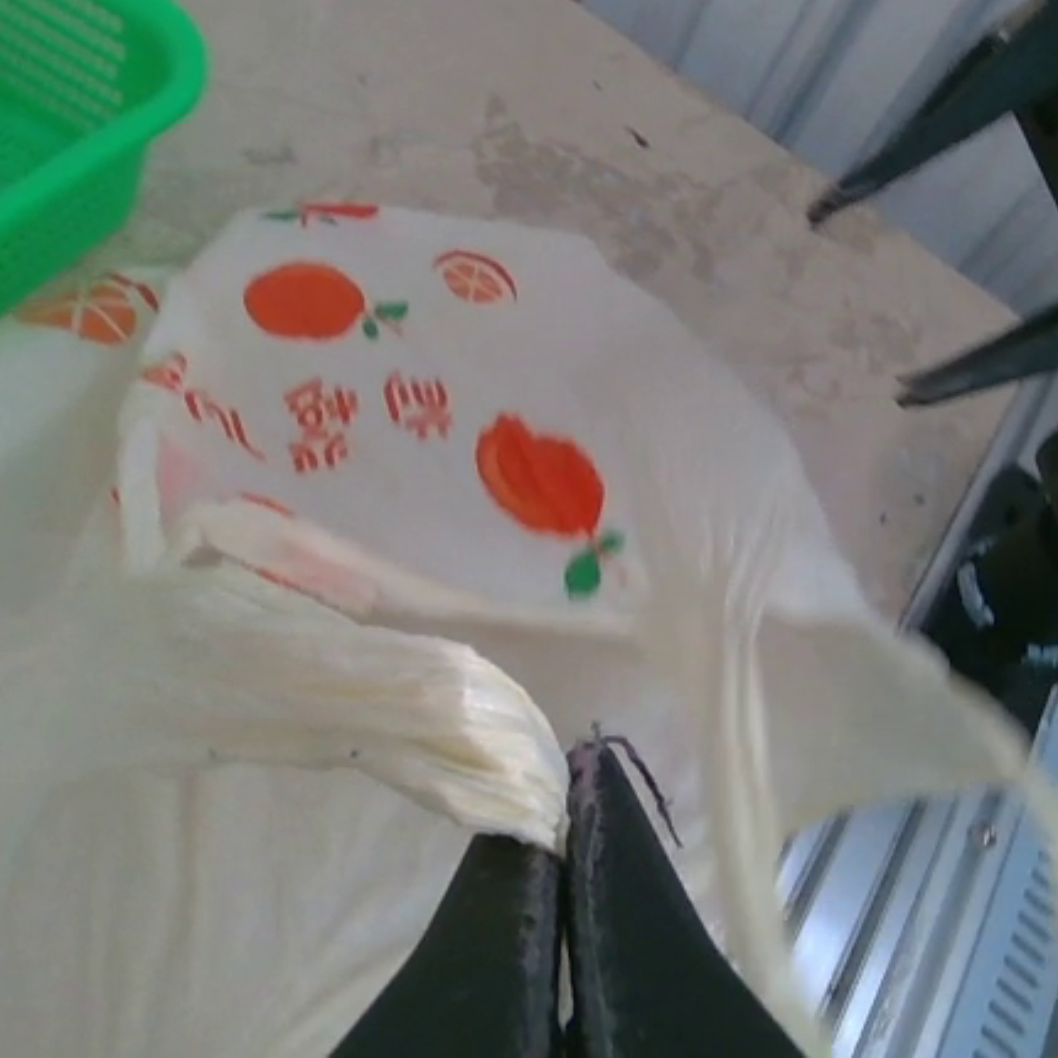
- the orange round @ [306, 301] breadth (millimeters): 46
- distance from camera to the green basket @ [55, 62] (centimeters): 48.0
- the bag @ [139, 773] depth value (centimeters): 32.9
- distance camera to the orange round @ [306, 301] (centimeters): 37.1
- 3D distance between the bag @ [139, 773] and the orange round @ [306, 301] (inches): 7.1
